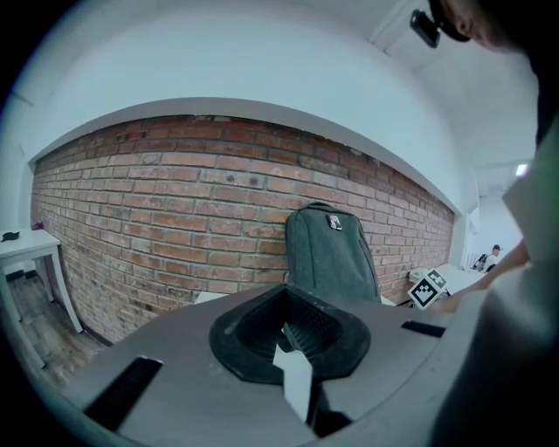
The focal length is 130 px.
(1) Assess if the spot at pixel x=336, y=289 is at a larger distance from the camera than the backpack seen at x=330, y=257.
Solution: No.
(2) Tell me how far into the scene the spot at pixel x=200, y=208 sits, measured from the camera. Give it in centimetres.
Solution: Around 42.3cm.
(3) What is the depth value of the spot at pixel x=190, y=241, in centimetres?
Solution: Around 41.8cm.
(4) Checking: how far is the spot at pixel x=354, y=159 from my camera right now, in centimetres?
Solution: Around 54.2cm.
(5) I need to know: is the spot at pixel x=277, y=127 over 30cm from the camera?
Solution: Yes.
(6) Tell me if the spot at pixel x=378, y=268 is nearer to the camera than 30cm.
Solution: No.
